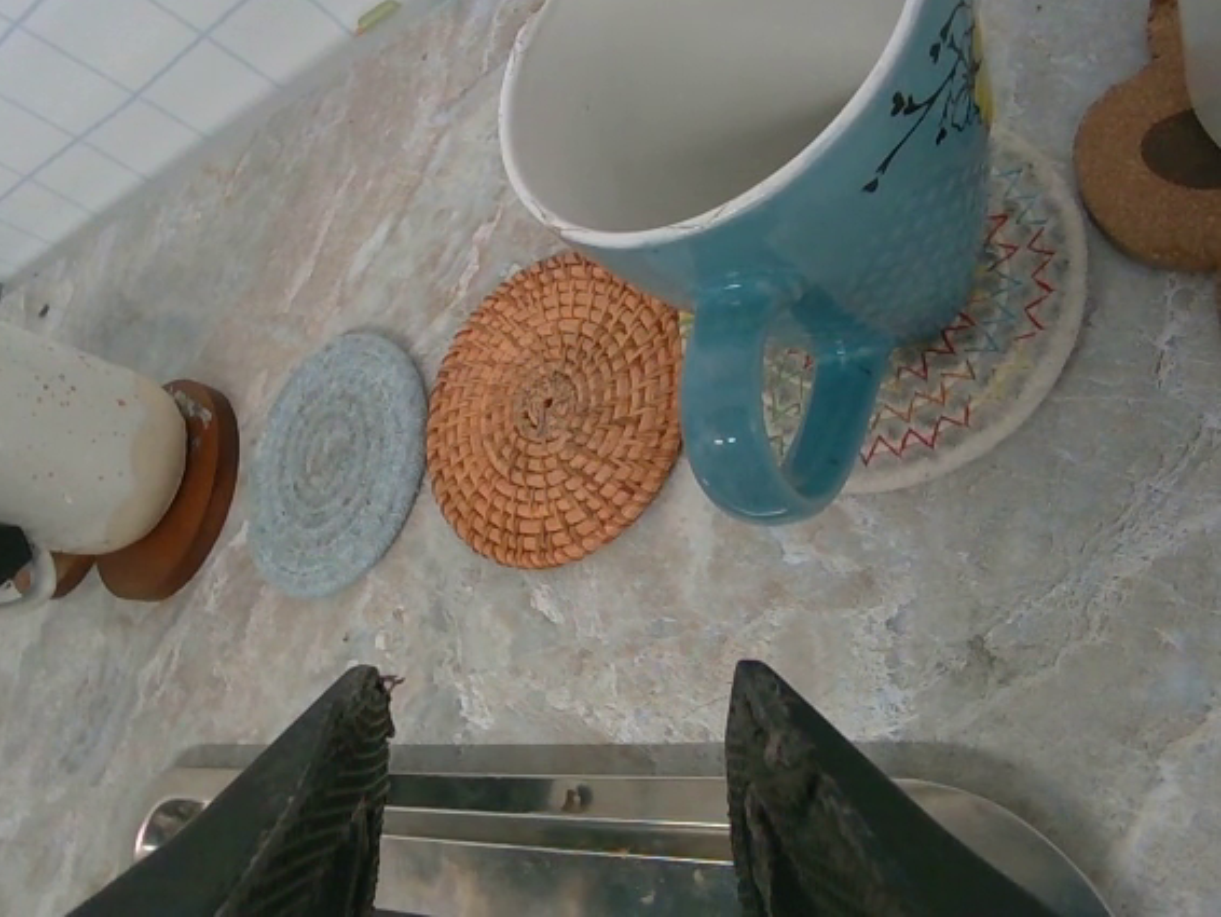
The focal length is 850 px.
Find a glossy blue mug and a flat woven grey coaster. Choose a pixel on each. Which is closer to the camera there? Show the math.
Glossy blue mug: at (790, 119), depth ≈ 19.8 cm
Flat woven grey coaster: at (341, 460), depth ≈ 33.5 cm
Compare the depths: 19.8 < 33.5
Answer: glossy blue mug
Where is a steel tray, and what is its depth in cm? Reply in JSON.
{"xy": [600, 879], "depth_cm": 22.3}
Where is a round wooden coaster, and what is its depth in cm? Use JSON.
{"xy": [197, 497], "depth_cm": 38.3}
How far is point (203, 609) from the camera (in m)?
0.37
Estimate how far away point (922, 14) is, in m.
0.12
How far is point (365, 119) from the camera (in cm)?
41.2
